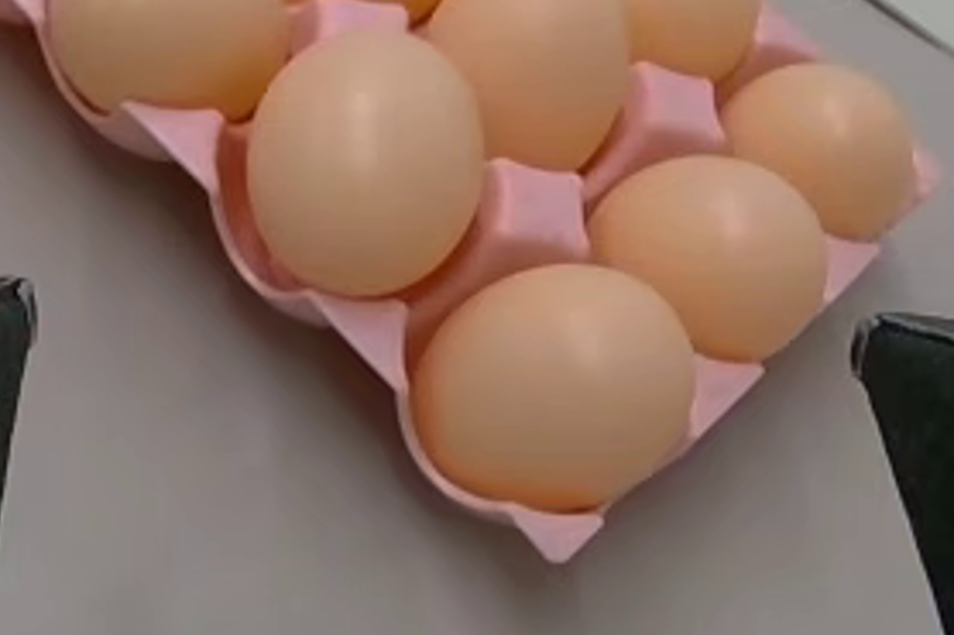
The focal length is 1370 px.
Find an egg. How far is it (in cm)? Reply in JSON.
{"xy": [550, 393], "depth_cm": 20.8}
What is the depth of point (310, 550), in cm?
22.2
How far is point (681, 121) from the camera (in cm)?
26.1
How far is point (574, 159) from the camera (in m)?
0.253
